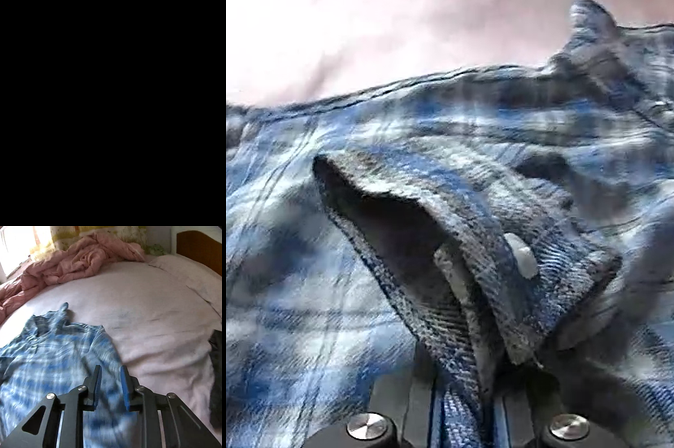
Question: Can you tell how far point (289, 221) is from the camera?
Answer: Approx. 191 mm

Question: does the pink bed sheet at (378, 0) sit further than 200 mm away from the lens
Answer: Yes

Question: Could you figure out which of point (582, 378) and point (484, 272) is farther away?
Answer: Point (582, 378)

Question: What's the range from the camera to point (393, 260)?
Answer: Approx. 105 mm

